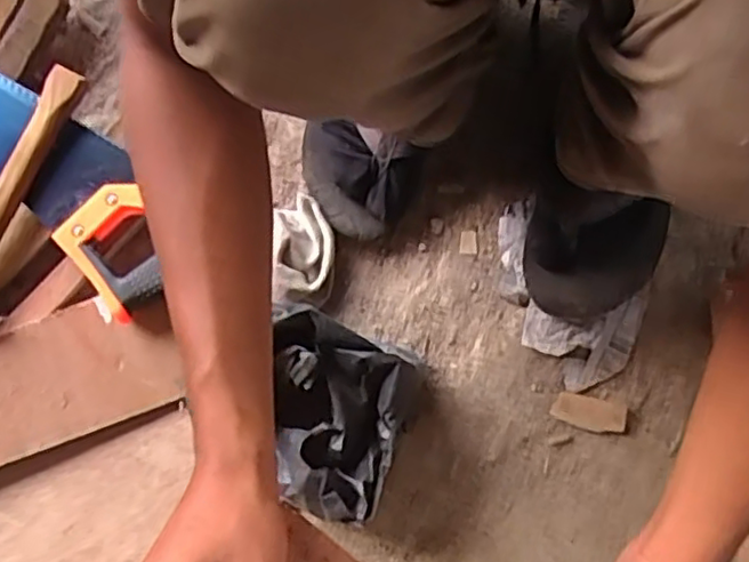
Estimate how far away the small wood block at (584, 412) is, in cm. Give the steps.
Opposite edges: (551, 405), (627, 423)
Physical size ≈ 6.7 cm
Apparent size = √((627 - 551)² + (423 - 405)²) = 78 px
Focal length ≈ 720 px
Distance = focal length · physical size / apparent size = 720 · 6.7 / 78 = 61.8 cm
